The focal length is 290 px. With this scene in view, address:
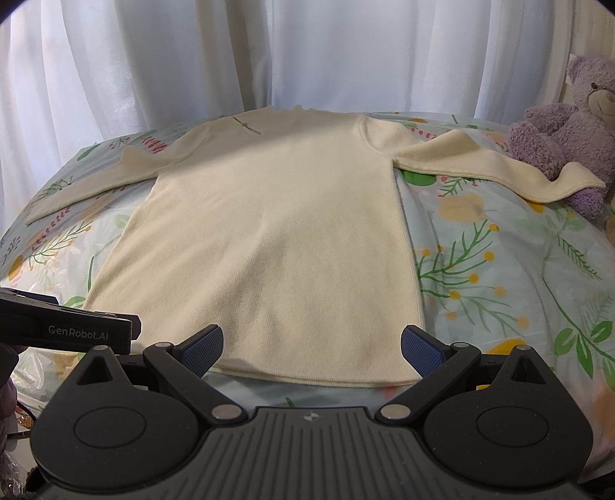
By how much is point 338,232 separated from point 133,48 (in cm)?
65.8

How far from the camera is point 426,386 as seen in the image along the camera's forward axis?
0.217 ft

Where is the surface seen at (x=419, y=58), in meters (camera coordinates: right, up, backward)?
(0.244, 0.458, -0.493)

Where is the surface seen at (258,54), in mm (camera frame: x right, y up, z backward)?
(-118, 466, -515)

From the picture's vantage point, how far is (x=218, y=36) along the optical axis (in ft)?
1.496

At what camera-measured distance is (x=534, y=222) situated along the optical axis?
300 millimetres

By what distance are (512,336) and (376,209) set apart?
213mm

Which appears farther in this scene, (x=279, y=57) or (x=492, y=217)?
(x=279, y=57)

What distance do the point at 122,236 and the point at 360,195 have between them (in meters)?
0.328

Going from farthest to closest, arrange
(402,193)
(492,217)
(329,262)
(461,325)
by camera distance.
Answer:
(402,193) → (492,217) → (329,262) → (461,325)

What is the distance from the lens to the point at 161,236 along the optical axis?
12.95 inches

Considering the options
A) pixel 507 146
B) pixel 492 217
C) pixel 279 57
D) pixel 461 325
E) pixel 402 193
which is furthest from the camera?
pixel 279 57

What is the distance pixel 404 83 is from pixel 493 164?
31.2cm

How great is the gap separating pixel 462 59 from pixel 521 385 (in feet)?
2.298

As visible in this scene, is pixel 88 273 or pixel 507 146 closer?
pixel 88 273

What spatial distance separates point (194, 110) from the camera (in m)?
0.599

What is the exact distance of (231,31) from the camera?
0.459 meters

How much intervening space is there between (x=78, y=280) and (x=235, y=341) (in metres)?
0.266

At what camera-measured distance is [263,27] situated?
0.461 m

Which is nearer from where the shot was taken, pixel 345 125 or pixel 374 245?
pixel 374 245

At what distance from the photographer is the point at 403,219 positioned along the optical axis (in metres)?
0.326

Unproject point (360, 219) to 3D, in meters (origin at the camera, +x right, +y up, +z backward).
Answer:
(0.057, 0.049, -0.327)

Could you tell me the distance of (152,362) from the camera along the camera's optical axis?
0.074 m
